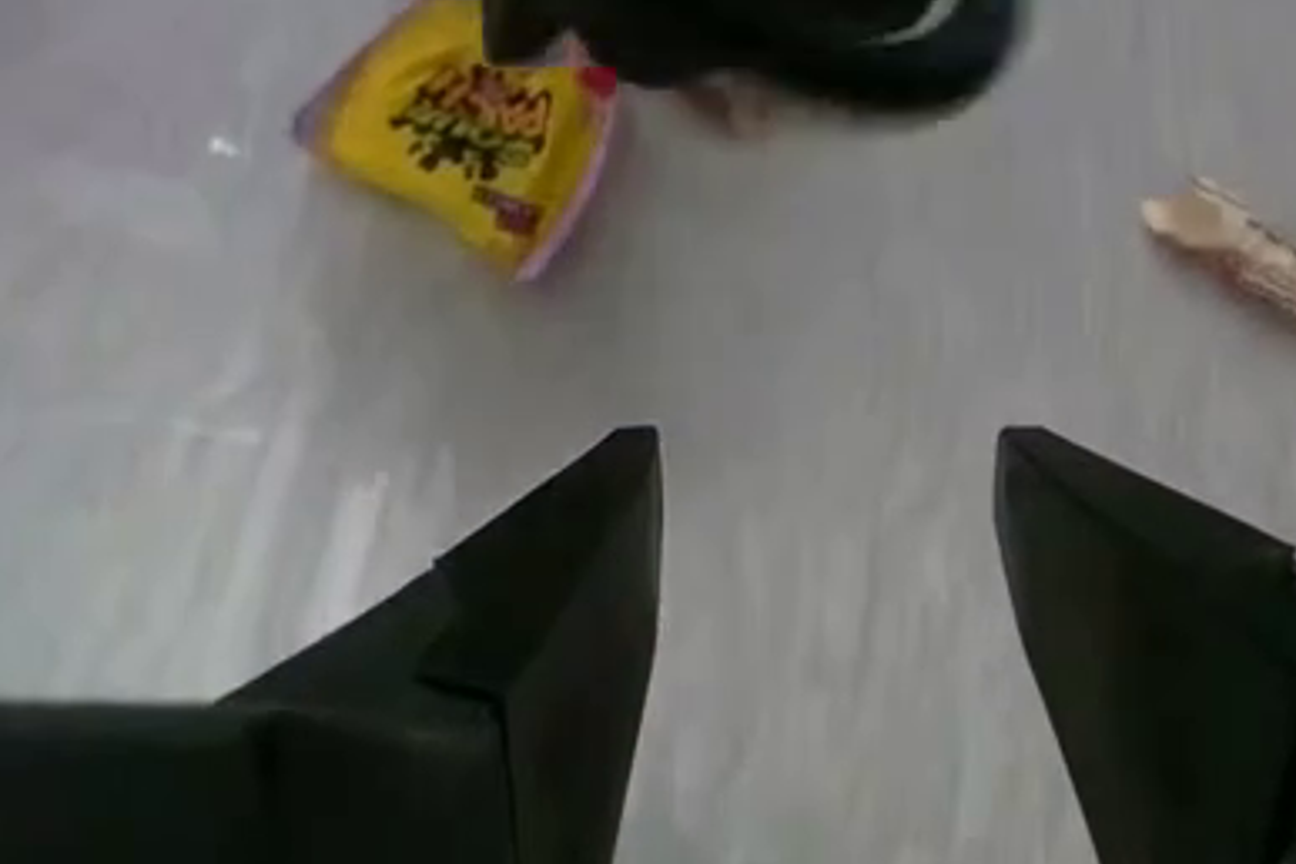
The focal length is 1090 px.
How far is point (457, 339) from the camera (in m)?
0.26
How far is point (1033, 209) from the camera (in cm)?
31.1
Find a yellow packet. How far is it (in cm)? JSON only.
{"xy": [467, 132], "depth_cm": 27.0}
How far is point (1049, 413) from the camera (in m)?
0.28
